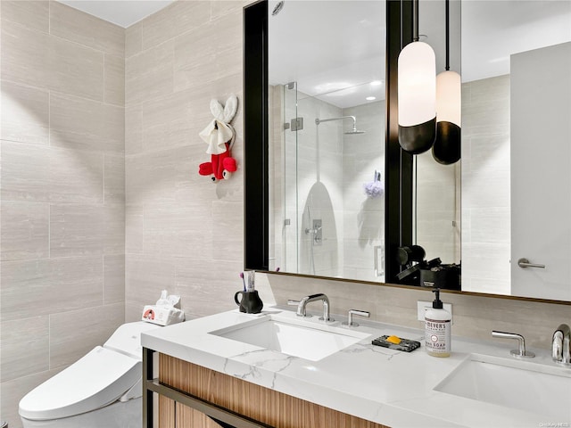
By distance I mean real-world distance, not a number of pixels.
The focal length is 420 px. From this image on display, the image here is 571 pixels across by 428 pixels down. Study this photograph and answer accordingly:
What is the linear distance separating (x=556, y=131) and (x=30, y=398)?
2.03m

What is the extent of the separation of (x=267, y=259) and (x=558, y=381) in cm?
111

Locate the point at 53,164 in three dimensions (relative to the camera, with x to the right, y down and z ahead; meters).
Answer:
(-1.19, -0.25, 2.17)

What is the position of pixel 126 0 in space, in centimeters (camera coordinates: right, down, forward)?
(-82, -110, 218)

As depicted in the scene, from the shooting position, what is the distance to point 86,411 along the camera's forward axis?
1625mm

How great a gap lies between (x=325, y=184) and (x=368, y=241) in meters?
0.29

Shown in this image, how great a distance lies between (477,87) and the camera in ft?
4.11

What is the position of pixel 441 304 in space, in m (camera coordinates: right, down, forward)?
(0.43, 0.25, 1.16)

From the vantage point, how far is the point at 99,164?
2.36 m

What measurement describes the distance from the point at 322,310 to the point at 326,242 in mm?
263

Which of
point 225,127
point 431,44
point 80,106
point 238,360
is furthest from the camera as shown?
point 80,106

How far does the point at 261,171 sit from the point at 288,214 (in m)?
0.24

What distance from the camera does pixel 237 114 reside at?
1918mm

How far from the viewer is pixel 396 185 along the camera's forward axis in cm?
145

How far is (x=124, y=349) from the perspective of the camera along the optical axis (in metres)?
1.95

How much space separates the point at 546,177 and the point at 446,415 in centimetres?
71

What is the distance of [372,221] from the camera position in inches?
59.0

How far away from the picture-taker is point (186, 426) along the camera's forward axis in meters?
1.28

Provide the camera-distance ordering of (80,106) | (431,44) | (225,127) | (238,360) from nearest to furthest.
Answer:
(238,360), (431,44), (225,127), (80,106)

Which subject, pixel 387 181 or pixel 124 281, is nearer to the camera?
pixel 387 181

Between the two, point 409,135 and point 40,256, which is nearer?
point 409,135

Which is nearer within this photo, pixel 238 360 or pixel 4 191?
pixel 238 360

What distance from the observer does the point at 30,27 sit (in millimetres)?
2092
